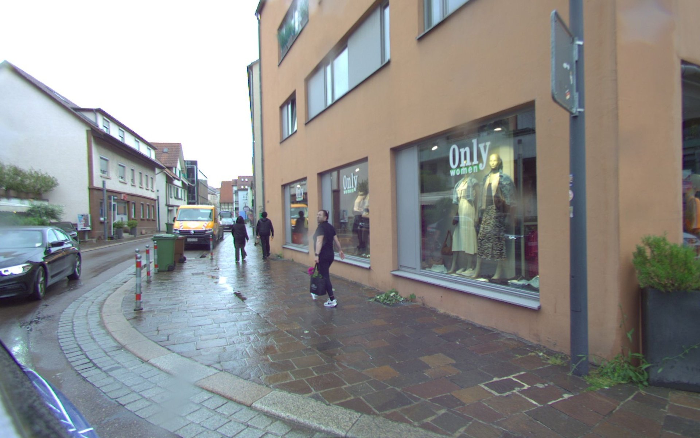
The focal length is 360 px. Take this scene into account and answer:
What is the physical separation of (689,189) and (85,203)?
2869 centimetres

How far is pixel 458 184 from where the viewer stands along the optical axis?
627 centimetres

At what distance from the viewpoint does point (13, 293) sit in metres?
6.86

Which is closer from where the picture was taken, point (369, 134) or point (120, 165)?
point (369, 134)

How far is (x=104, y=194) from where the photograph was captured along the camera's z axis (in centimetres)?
2444

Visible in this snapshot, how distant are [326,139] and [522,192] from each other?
544 cm

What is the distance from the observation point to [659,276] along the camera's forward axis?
3003 mm

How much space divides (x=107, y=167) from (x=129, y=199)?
4.85 metres

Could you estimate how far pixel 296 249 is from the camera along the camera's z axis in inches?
481

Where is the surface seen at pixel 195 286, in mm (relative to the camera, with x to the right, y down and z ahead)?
(-7348, 3291, 17894)

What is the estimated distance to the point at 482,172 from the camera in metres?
5.58

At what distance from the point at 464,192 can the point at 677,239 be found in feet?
10.0

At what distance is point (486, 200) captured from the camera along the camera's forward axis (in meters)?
5.36

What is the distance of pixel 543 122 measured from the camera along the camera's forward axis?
3858 millimetres

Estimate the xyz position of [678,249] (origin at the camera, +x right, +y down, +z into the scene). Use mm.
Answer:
(2740, 252, 2984)

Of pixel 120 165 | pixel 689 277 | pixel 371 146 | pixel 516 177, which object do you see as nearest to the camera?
pixel 689 277

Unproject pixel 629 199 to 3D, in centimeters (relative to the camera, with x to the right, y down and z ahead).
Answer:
(251, -16, 321)

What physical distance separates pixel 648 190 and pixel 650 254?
60 centimetres

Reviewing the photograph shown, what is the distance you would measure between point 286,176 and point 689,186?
1086 centimetres

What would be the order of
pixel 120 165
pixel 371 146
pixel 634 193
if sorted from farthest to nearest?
pixel 120 165 > pixel 371 146 > pixel 634 193

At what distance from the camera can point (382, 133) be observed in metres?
6.92

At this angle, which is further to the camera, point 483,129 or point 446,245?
point 446,245

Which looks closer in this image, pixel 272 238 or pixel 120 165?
pixel 272 238
